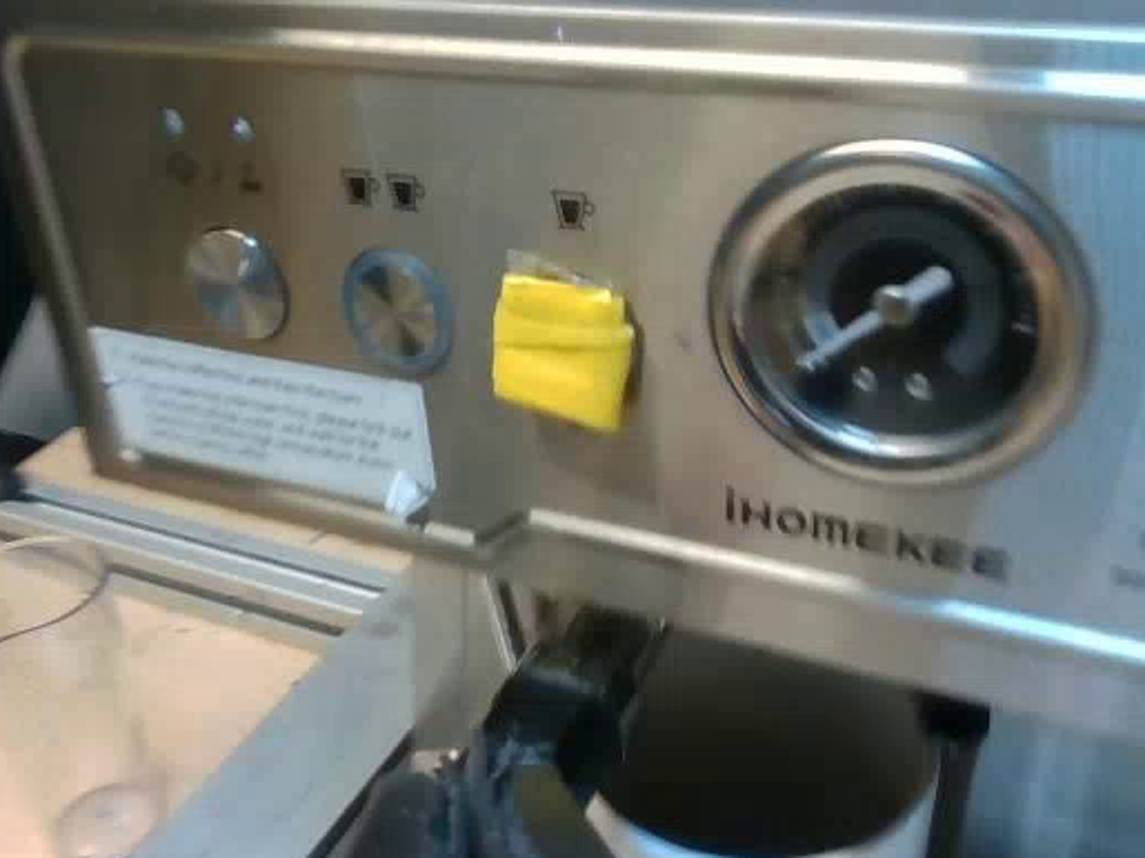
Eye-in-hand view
The gauge located at [901, 305] is roughly 4.6 cm across.
The gauge located at [901, 305] sits 17.2 cm from the camera.
